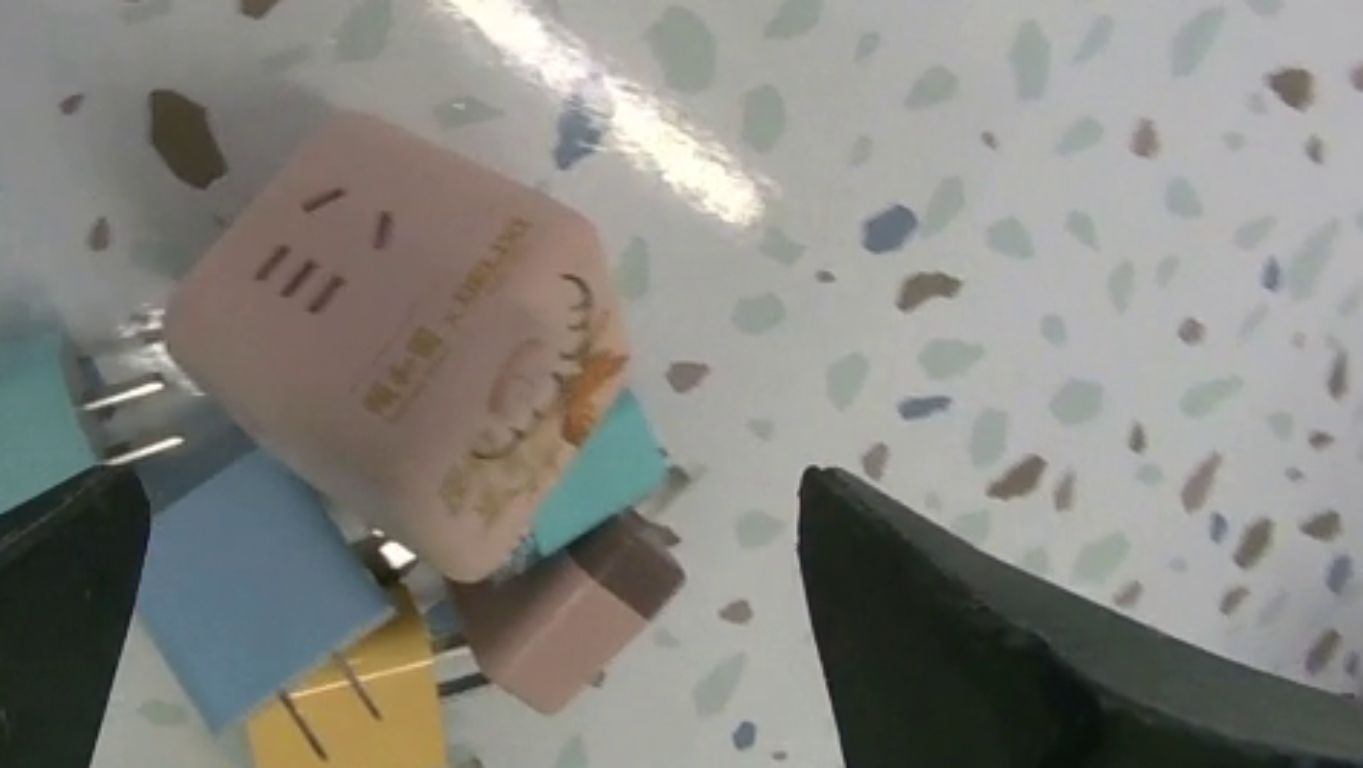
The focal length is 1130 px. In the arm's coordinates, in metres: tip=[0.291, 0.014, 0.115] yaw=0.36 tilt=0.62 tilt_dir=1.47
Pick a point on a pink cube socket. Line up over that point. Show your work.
Pink cube socket: at (405, 319)
Going straight down, the gripper lands at: (446, 452)
Offset right in the image ≈ -0.002 m
Offset up in the image ≈ 0.015 m
Image right, in the arm's axes = (cos(yaw), sin(yaw)) = (cos(0.36), sin(0.36)) = (0.936, 0.352)
Image up, in the arm's axes = (-sin(yaw), cos(yaw)) = (-0.352, 0.936)
Move = offset right × image right + offset up × image up = -0.002 × (0.936, 0.352) + 0.015 × (-0.352, 0.936) = (-0.007, 0.013) m
New position = tip + move = (0.291, 0.014) + (-0.007, 0.013) = (0.284, 0.027) m
Distance to move = √((-0.007)² + 0.013²) = 0.015 m
Lined up before the move (within 0.02 m)? 0.015 < 0.02, so yes
